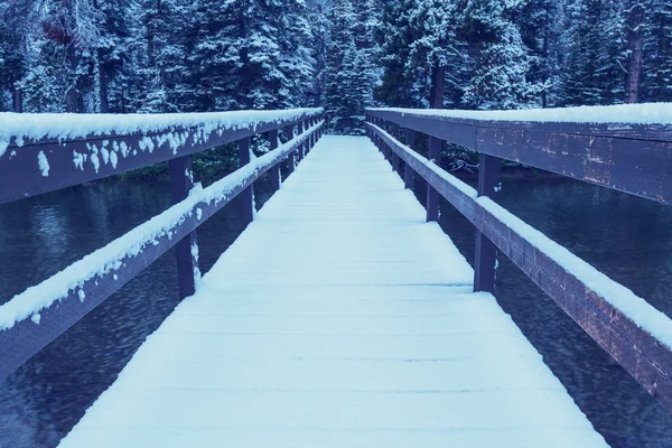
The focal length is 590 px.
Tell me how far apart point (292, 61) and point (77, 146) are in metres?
27.8

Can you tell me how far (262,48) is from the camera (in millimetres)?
27109

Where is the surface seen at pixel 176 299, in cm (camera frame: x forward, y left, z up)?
(1398, 381, -180)

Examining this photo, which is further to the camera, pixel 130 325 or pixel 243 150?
pixel 130 325

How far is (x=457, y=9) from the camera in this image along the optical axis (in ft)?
94.5

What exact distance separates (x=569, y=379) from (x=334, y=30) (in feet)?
140

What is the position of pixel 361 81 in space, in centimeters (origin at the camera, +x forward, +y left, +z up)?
(4609, -198, 1124)

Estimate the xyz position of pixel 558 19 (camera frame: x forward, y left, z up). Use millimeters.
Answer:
(45312, -17207, 15820)

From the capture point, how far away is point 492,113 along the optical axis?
10.8 feet

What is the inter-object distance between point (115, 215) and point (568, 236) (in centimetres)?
1646

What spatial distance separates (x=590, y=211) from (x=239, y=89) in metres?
16.8

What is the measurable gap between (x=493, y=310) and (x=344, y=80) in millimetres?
44649

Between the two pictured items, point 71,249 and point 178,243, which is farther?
point 71,249

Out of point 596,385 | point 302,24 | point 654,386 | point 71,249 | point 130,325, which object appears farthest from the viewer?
point 302,24

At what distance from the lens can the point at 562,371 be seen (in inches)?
416

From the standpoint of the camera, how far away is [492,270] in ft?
12.1

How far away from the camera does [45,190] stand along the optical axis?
1700 mm

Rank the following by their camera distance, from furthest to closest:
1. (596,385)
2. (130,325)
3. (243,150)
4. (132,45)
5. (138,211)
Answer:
(132,45)
(138,211)
(130,325)
(596,385)
(243,150)

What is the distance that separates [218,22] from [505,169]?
17.6 metres

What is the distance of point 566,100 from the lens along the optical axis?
126 feet

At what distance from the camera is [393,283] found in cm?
408

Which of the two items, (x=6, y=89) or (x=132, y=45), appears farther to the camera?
(x=6, y=89)

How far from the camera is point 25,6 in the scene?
75.9 ft
